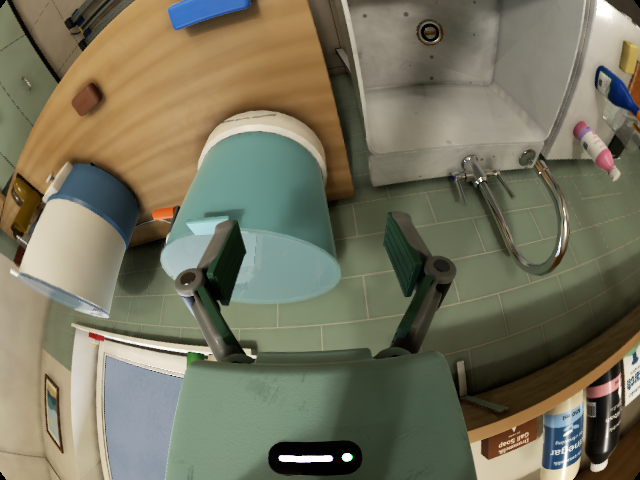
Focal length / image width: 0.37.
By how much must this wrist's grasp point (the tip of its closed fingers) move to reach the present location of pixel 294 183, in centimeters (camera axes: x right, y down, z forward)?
(-3.1, -7.5, 18.1)

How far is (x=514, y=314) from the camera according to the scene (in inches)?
14.87

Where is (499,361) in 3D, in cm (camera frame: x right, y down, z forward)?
(36.7, 24.8, 34.4)

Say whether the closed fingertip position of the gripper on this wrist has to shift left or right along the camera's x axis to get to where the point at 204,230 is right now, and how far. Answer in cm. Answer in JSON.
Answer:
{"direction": "left", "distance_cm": 11.8}

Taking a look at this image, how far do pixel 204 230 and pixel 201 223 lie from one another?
0.043 feet

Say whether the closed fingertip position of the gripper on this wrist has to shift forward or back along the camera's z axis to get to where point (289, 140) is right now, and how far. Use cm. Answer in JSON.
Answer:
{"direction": "forward", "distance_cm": 23.5}

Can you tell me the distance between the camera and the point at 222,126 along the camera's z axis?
372 millimetres

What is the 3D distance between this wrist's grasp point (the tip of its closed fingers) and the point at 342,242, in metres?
0.44

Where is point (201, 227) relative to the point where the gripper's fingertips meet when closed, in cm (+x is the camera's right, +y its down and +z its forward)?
(-11.9, -1.1, 8.9)

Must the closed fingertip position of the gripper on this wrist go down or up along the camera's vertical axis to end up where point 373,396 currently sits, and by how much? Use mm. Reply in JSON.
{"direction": "down", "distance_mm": 37}

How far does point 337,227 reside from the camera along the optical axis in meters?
0.59

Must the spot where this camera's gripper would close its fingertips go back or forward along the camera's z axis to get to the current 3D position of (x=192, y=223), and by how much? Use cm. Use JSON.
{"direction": "forward", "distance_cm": 8.2}

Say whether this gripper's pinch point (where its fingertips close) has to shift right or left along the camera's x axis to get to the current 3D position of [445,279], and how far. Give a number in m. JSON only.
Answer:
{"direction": "right", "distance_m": 0.056}

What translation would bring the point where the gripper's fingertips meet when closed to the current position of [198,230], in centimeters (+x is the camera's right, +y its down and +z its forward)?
(-12.5, -0.8, 9.4)

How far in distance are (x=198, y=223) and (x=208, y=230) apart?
0.049 ft

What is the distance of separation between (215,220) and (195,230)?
0.03 m

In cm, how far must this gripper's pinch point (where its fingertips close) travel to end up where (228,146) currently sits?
28.4

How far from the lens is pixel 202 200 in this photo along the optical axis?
0.27 m

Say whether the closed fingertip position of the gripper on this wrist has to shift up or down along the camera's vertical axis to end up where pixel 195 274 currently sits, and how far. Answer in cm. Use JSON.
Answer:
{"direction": "down", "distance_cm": 1.8}

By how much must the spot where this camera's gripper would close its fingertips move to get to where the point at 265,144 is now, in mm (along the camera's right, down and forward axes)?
(-80, -144, 203)
